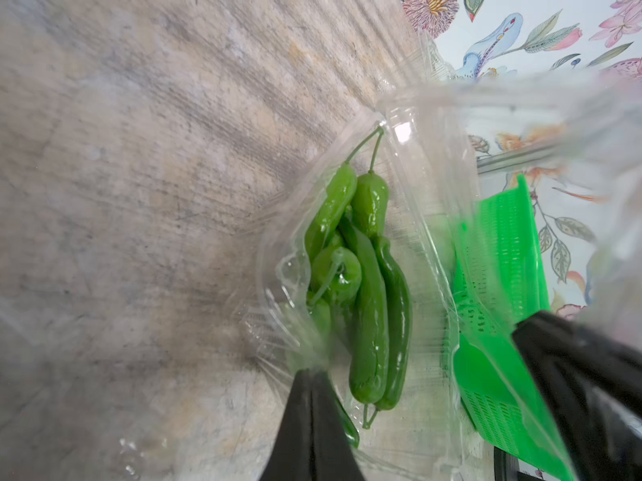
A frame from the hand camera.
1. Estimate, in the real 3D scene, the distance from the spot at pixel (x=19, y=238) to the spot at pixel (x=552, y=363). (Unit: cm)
18.6cm.
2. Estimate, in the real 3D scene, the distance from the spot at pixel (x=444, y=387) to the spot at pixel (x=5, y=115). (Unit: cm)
40.0cm.
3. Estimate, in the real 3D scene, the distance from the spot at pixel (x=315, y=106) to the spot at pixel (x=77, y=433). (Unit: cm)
20.2cm.
